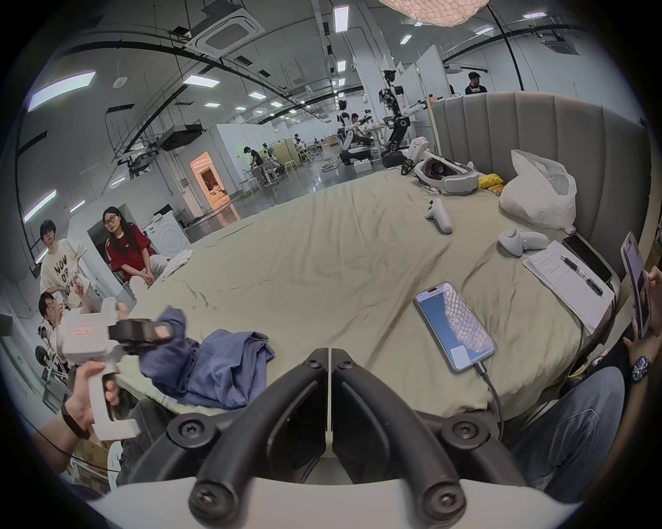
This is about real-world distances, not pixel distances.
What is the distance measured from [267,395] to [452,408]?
0.229 metres

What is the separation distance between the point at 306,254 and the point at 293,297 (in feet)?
0.520

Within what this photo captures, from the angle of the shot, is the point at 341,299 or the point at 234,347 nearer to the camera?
the point at 234,347

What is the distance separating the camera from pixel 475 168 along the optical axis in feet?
2.095

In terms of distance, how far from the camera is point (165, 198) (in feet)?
17.408

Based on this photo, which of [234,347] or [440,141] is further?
[440,141]

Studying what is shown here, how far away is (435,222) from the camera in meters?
0.465

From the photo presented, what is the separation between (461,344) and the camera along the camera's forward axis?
21.7cm

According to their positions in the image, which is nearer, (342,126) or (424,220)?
(424,220)

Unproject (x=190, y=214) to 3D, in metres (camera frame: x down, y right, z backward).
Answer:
(-1.929, -5.338, -6.019)

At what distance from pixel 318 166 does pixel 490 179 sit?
17.924 feet

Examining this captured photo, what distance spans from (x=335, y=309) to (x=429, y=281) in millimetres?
180

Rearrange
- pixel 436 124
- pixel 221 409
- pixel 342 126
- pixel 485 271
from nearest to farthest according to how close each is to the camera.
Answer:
pixel 221 409
pixel 485 271
pixel 436 124
pixel 342 126

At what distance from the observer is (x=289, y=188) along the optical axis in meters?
4.109

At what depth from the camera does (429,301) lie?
0.294 metres

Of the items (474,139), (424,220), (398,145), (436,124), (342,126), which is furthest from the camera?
(342,126)

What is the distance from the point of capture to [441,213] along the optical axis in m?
0.437

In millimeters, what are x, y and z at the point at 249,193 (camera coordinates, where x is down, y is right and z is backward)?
(-2289, -2635, -5681)

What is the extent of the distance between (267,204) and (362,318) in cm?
387.3

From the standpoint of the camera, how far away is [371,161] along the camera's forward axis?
11.328ft

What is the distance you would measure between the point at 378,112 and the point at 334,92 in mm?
2383

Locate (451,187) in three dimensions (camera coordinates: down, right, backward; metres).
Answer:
(-0.254, 0.393, -0.533)

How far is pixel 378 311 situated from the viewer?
0.319 metres
